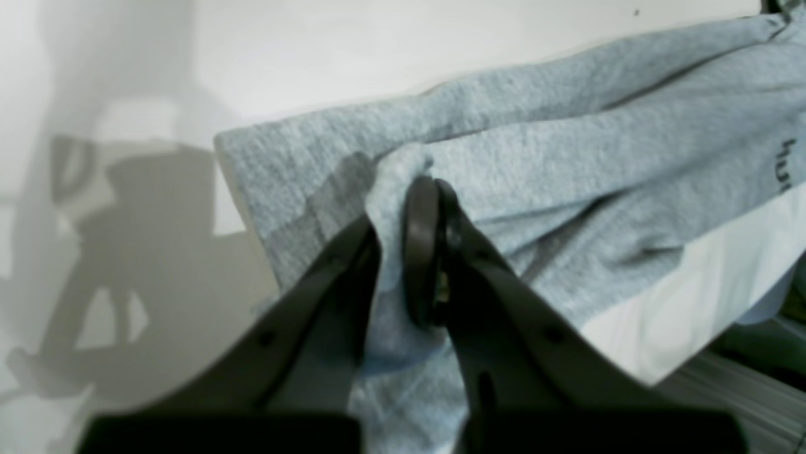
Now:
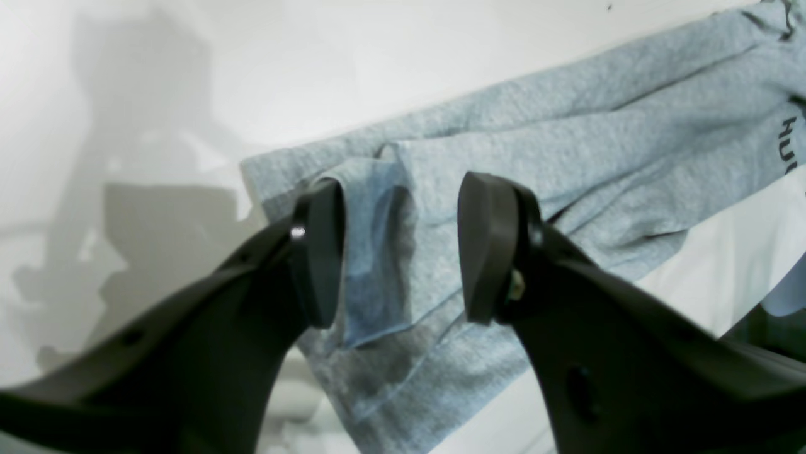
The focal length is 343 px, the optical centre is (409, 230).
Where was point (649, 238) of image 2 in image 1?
[649, 253]
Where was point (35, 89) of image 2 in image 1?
out of view
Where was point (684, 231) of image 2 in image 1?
[681, 247]
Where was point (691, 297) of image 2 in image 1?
[676, 311]
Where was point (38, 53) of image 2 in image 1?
out of view
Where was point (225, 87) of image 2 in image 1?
[208, 42]
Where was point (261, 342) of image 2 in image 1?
on the gripper
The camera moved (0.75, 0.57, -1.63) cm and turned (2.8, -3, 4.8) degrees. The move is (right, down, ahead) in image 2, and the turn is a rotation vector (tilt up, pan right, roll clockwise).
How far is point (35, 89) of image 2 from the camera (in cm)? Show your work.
Match in image 1: out of view, so can't triangulate
Estimated depth ≈ 11.5 cm
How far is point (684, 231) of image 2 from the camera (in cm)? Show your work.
Match in image 1: (681, 247)
Lens distortion: small
With the camera's turn undone = (681, 247) rotated by (-2.8, 3, -4.8) degrees = (713, 240)
Disparity in x = 713 - 684 = 29 px
Pixels from centre = 713 - 409 = 304 px
Depth = (focal length · move right - pixels from centre · move ahead) / disparity = (343 · 0.75 - 304 · (-1.63)) / 29 = (257.25 - (-495.52)) / 29 = 752.77 / 29 = 26.0 cm
